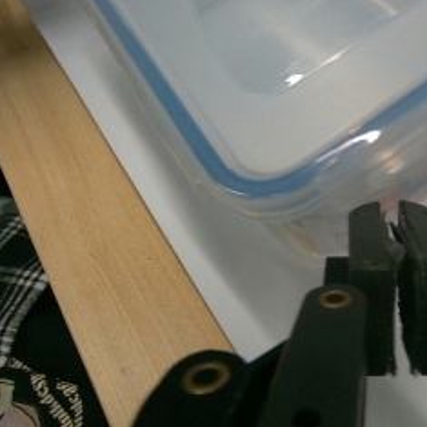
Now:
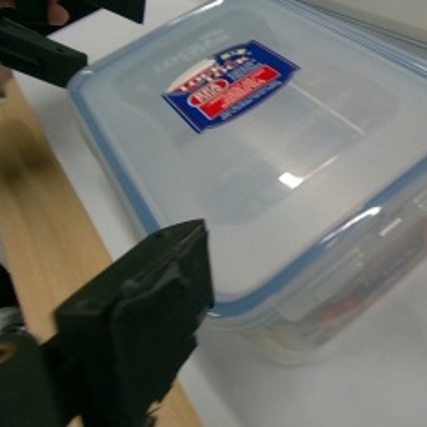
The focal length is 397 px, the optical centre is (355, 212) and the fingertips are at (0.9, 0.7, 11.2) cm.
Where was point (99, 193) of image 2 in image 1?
[96, 78]
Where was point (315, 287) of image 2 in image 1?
[367, 173]
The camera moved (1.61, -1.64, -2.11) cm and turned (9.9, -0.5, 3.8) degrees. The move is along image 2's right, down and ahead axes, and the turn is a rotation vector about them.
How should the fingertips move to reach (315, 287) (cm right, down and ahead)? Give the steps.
In image 1: (367, 173)
Lens distortion: small
Corrected for the turn = (367, 173) rotated by (-9.9, 0.5, -3.8) degrees = (370, 241)
Disparity in x = 370 − 315 = 55 px
Pixels from centre = 370 − 355 = 15 px
Depth = (focal length × move right − pixels from centre × move ahead) / disparity = (397 × 1.61 − 15 × (-2.11)) / 55 = (639.17 − (-31.65)) / 55 = 670.82 / 55 = 12.2 cm
Right of the camera = (x − centre x) × depth / focal length = (315 − 355) × 12.2 / 397 = -1.2 cm
Down from the camera = (y − centre y) × depth / focal length = (287 − 212) × 12.2 / 397 = 2.3 cm
Offset = (right, down, depth) − fingertips = (-1.2, 2.3, 12.2) − (0.9, 0.7, 11.2) = (-2.1, 1.6, 1.0) cm
If I closed now, would that point be between the fingertips? no
